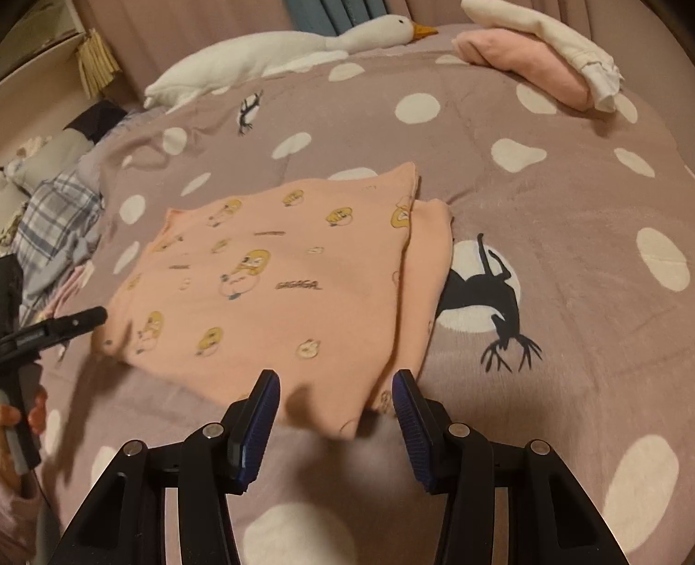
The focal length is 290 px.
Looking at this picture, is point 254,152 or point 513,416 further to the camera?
point 254,152

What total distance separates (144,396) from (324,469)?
170 millimetres

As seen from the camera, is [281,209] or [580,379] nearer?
[580,379]

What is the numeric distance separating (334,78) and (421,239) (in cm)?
40.8

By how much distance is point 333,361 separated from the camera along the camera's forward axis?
0.150 meters

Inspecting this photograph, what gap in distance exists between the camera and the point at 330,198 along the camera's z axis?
0.263m

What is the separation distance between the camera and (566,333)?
130mm

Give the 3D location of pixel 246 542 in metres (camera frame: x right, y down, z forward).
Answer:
(-0.055, 0.141, 0.100)

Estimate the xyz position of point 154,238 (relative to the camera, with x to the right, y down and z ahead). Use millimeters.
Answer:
(-308, -76, 381)

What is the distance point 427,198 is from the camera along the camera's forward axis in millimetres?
239

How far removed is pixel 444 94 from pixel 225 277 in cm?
38.9

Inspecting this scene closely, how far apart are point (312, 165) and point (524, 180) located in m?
0.249

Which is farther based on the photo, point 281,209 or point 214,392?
point 281,209

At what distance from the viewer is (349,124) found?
386 mm

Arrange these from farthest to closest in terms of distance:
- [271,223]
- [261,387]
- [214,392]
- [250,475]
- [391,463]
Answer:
[271,223] > [214,392] > [391,463] > [261,387] > [250,475]

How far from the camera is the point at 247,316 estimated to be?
18.4cm

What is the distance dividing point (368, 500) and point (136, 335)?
252 millimetres

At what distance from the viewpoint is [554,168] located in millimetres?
219

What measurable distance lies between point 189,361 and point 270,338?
2.78 inches

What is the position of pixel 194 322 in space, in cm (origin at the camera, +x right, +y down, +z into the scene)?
(-11.9, 2.9, 19.8)

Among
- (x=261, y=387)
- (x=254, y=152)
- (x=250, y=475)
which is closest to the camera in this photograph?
(x=250, y=475)

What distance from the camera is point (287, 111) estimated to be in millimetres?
435

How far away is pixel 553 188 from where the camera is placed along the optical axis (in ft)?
0.660
